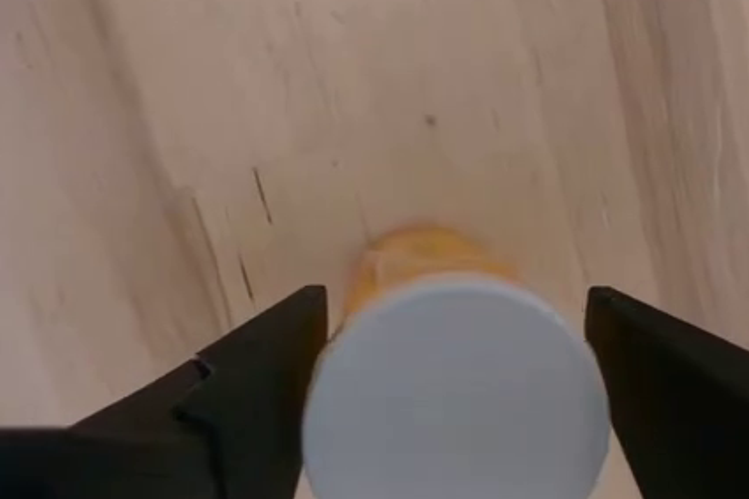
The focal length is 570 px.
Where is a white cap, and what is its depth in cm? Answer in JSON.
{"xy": [459, 424], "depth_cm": 8.2}
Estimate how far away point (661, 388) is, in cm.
8.1
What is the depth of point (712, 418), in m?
0.070
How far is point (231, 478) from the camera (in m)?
0.063
